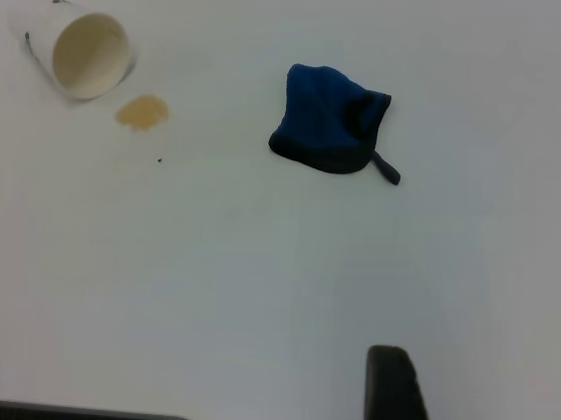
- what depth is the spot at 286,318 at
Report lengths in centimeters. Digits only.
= 49.9
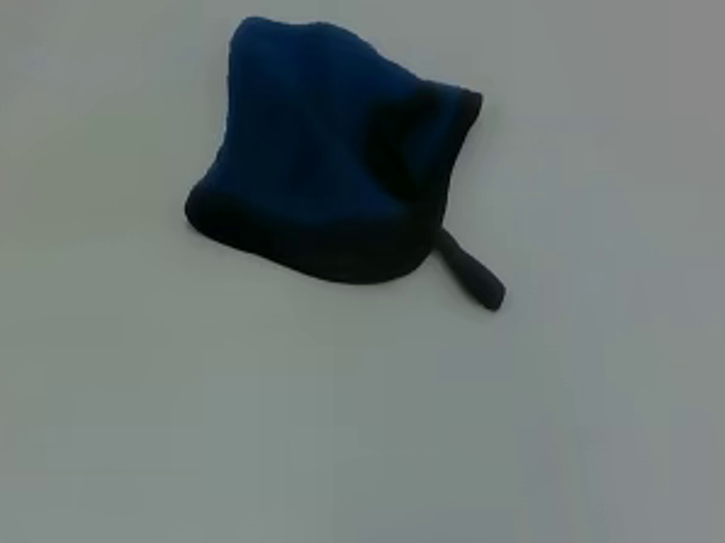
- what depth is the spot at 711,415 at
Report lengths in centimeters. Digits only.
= 56.0
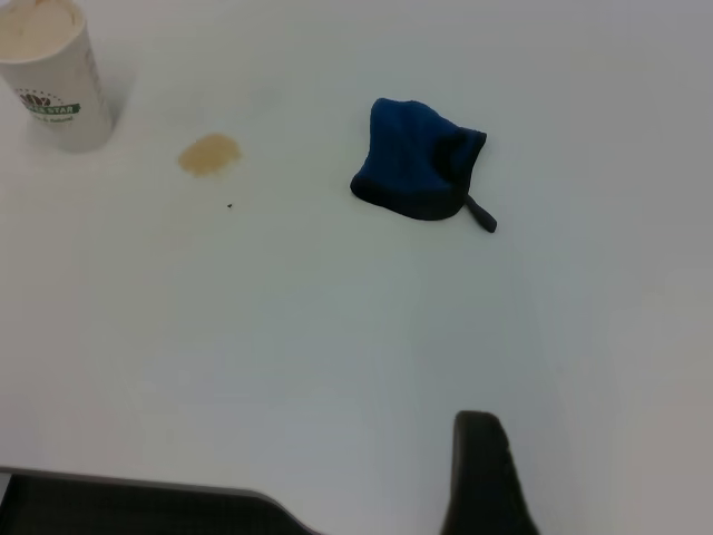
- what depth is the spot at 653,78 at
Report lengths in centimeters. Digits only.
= 66.0
